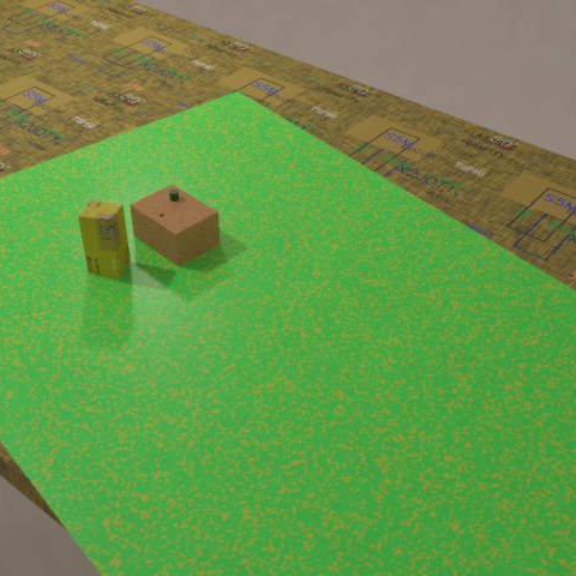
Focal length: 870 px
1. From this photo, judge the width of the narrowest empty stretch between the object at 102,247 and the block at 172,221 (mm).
around 24 millimetres
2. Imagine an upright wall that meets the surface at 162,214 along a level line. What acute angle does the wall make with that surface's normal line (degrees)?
around 0 deg
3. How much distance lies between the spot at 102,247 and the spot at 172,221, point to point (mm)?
around 62 millimetres
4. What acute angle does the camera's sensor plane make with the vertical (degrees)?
around 39 deg
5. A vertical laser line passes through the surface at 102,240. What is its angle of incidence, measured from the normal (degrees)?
around 90 deg
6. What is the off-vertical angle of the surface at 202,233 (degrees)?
around 0 deg
